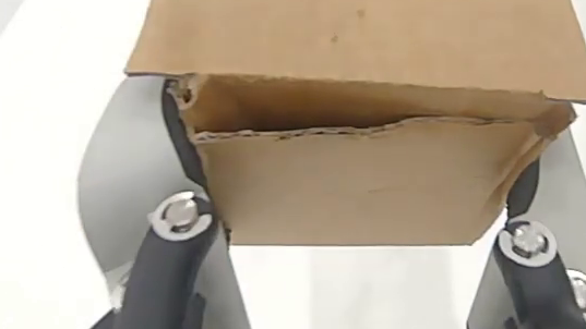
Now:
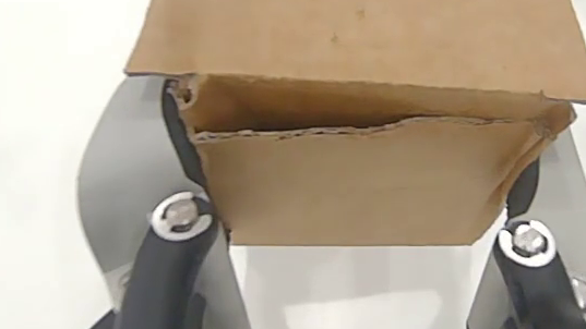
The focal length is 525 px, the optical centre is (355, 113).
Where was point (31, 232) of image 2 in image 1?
hidden
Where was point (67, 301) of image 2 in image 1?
hidden
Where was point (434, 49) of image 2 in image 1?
moved
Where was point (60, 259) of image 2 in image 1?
hidden
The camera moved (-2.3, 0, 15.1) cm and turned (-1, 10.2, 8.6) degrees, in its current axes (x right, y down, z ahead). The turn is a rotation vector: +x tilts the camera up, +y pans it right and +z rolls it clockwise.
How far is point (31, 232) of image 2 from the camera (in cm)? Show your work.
Same point in image 1: hidden, so can't triangulate
Estimated depth ≈ 21.6 cm
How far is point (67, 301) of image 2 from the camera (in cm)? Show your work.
Same point in image 1: hidden, so can't triangulate
Estimated depth ≈ 20.4 cm
